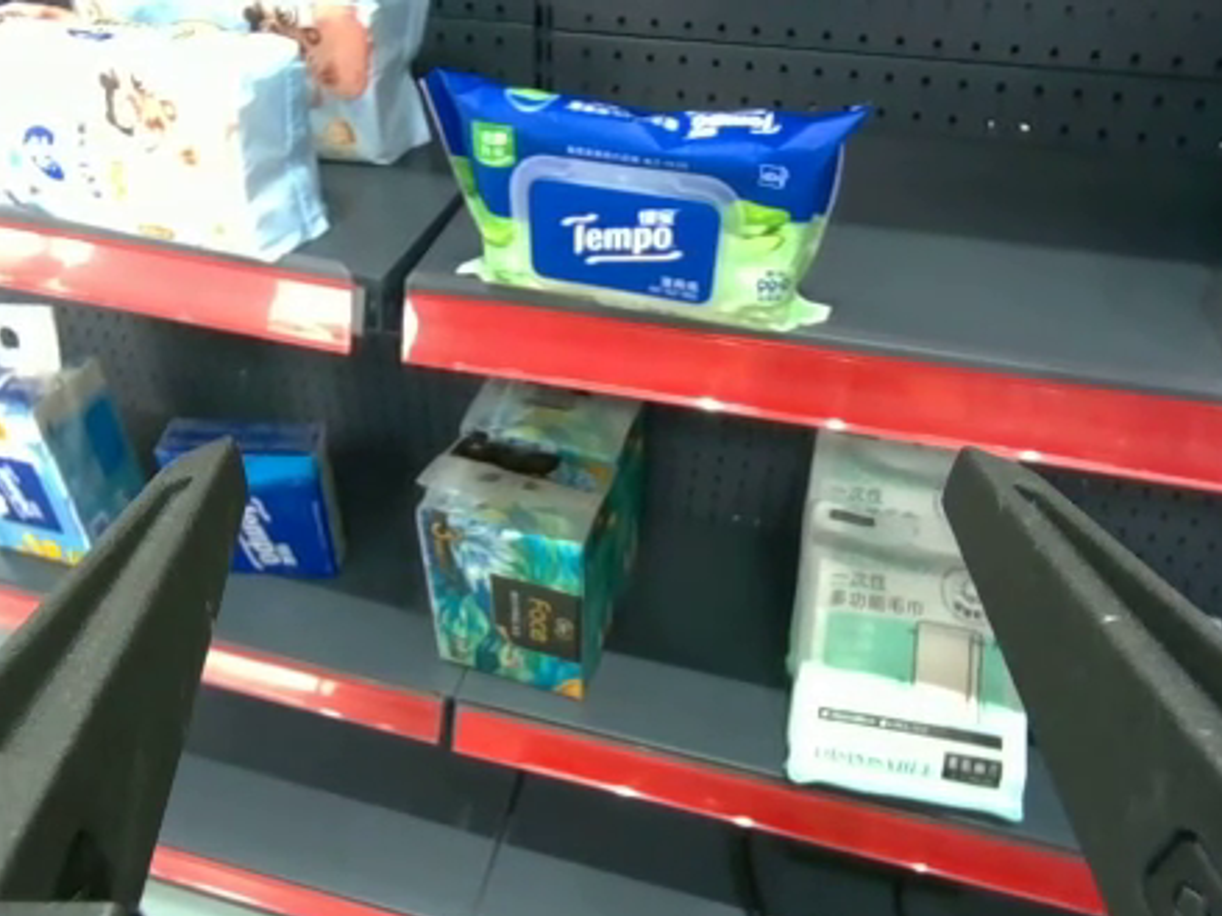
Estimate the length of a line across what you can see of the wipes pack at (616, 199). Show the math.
Real span ≈ 18.2 cm
Opposite edges: (459, 186), (825, 218)
Apparent span = √((825 − 459)² + (218 − 186)²) = 367 px
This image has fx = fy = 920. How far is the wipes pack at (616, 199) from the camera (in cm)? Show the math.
Depth = focal length × real span ÷ apparent span = 920 × 18.2 ÷ 367 = 45.6 cm
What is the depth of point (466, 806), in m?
1.063
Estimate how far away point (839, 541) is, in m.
0.765
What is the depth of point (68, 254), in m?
0.545
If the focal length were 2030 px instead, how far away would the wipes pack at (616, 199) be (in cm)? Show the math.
Depth = focal length × real span ÷ apparent span = 2030 × 18.2 ÷ 367 = 100.7 cm
